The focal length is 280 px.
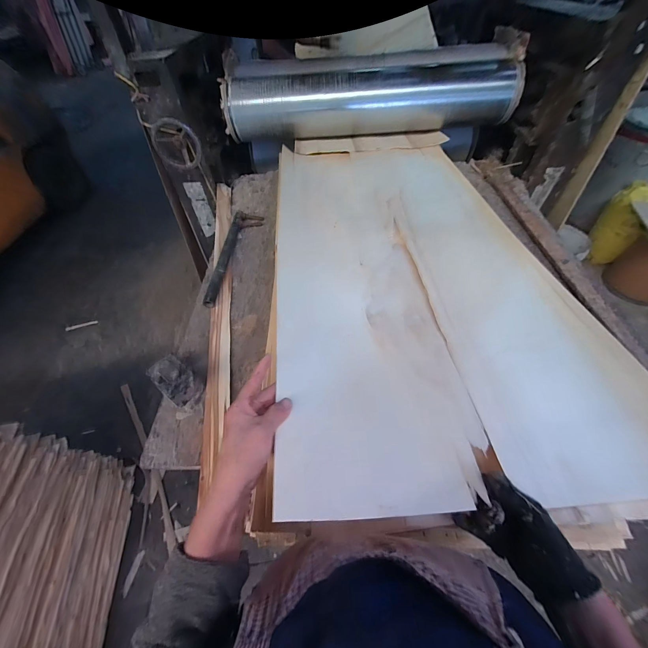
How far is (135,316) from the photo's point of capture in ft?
5.84

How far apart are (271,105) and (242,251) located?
0.58m

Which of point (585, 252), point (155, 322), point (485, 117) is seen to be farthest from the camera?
point (155, 322)

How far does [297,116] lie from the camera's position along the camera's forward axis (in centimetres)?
107.9

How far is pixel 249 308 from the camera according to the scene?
81.3cm

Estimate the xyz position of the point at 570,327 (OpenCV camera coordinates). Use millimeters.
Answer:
(478, 7, 547)

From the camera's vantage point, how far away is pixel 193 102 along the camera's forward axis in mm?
1036

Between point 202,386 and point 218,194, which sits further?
point 218,194

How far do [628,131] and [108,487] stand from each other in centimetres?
307.1

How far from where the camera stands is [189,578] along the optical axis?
257 mm

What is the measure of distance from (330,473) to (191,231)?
134.2cm

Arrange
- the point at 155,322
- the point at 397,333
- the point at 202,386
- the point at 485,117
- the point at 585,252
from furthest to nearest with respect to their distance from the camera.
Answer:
the point at 155,322 → the point at 585,252 → the point at 485,117 → the point at 202,386 → the point at 397,333

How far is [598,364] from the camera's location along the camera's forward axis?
1.661 feet

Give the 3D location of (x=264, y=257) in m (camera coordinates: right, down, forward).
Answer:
(-0.198, -0.218, 0.933)

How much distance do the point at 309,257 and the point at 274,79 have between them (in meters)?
0.86

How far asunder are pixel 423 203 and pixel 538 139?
63.1 cm

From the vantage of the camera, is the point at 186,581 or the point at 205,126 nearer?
the point at 186,581

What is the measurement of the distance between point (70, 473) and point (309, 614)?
106.6 cm

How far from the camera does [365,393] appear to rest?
432mm

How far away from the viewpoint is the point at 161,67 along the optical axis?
33.56 inches

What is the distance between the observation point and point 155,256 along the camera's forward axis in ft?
6.68

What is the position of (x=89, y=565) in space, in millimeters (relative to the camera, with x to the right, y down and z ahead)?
(-752, 776, 907)

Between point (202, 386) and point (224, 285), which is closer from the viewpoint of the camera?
point (202, 386)
